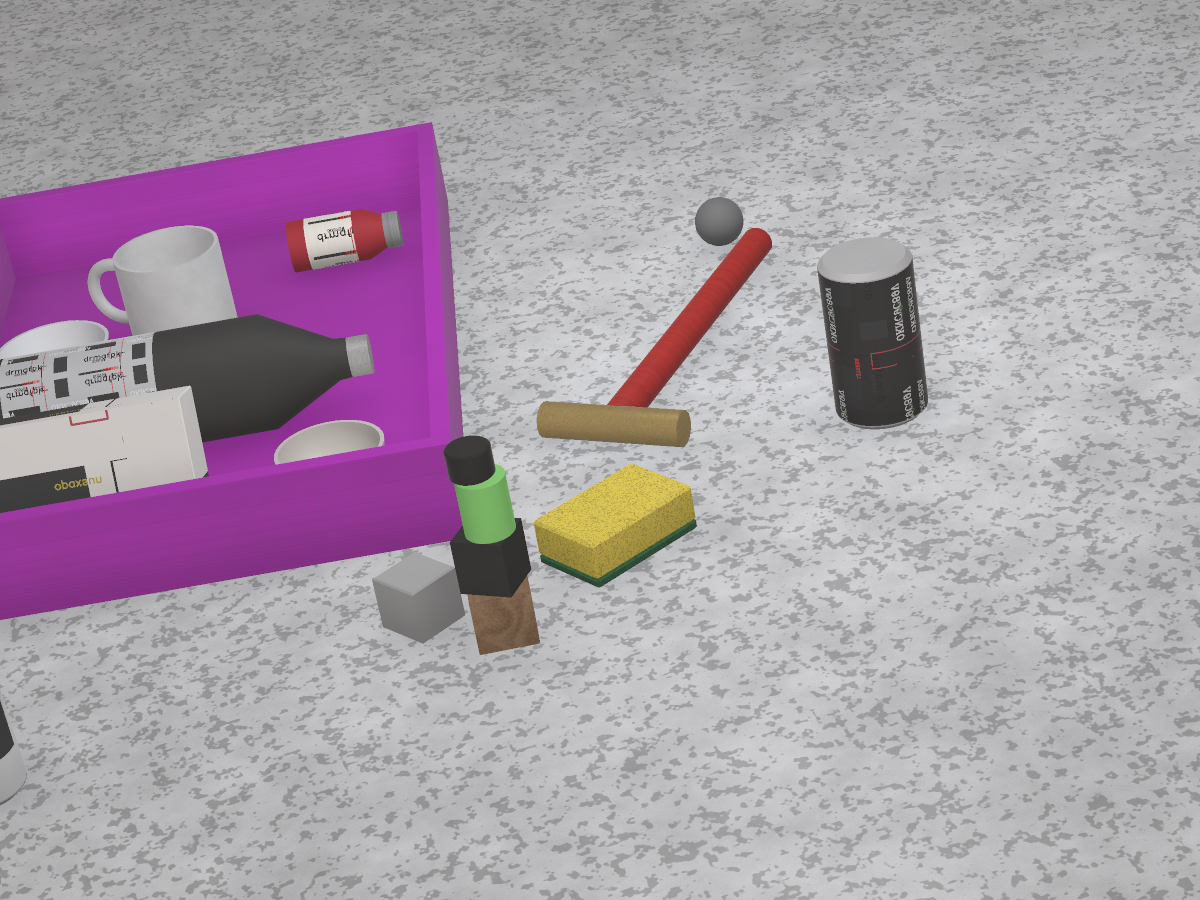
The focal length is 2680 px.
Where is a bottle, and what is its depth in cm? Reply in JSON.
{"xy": [341, 238], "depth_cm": 225.4}
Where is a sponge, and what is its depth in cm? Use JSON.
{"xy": [615, 524], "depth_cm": 176.6}
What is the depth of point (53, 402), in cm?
197.7
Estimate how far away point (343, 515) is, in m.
1.833
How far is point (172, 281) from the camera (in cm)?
212.9
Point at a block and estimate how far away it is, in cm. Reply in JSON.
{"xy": [504, 620], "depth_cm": 170.5}
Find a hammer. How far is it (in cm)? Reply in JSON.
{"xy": [658, 366], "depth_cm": 197.9}
